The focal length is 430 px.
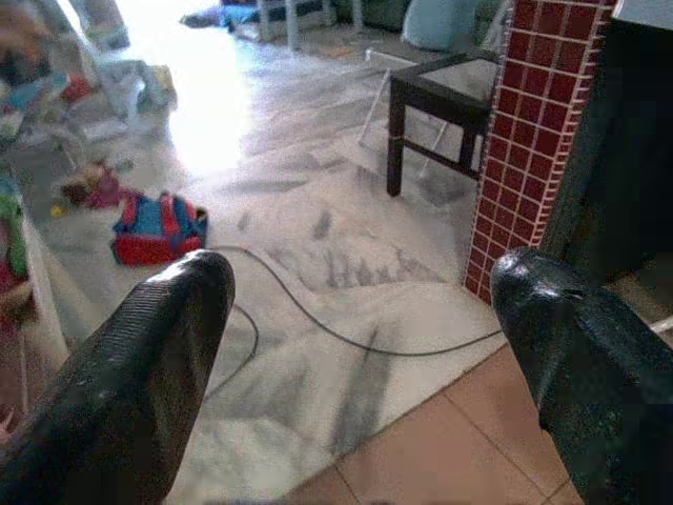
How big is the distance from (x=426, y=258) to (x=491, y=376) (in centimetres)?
37.9

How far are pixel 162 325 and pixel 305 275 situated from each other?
44.29 inches

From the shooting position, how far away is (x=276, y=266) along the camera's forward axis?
1222 mm

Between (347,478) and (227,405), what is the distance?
29.3 centimetres

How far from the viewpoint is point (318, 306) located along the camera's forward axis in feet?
3.609

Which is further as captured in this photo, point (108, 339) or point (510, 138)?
point (510, 138)

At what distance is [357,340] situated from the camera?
3.334 ft

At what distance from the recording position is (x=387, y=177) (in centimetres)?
143.1

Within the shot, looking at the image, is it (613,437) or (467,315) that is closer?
(613,437)

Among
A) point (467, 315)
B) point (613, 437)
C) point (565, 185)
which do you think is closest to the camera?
point (613, 437)

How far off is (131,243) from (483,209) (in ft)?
3.108

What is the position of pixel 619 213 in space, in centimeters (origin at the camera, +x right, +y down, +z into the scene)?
(58.1, -7.9, 89.5)

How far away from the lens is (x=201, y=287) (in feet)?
0.268

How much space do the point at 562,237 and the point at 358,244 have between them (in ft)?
1.797

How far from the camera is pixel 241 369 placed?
97.8cm

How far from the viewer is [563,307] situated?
74 millimetres

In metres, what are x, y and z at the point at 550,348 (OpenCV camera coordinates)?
(0.037, 0.017, 0.076)

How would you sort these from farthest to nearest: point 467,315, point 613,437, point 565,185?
point 467,315, point 565,185, point 613,437

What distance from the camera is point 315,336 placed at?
103.2 centimetres

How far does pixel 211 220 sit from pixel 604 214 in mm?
1088

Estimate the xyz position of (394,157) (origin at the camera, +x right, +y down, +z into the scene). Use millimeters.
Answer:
(173, -299, 1382)

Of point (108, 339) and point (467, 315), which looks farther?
point (467, 315)

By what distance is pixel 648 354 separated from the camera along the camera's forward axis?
0.060m
